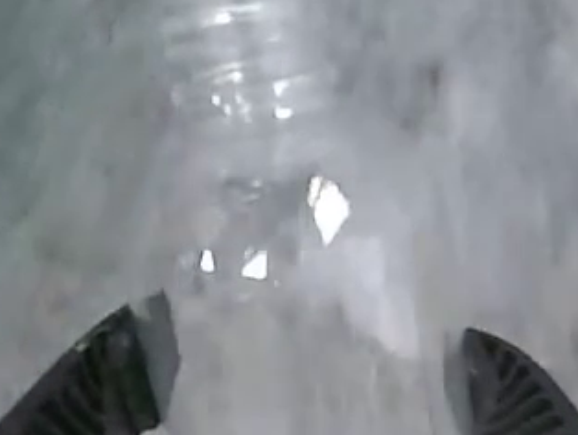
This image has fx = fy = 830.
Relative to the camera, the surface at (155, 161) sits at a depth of 14.0 cm.
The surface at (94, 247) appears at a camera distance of 14.4 cm.
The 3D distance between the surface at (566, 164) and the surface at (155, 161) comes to 6.9 cm.
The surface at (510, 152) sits 13.8 cm from the camera.
